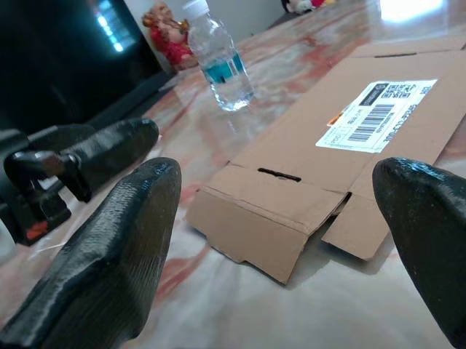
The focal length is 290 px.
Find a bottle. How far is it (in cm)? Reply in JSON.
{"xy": [215, 52], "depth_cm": 36.5}
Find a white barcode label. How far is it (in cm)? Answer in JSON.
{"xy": [369, 123], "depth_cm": 21.7}
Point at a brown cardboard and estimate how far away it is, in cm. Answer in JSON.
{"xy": [259, 217], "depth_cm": 19.0}
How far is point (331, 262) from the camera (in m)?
0.149
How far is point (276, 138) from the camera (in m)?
0.252
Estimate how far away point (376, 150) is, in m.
0.190
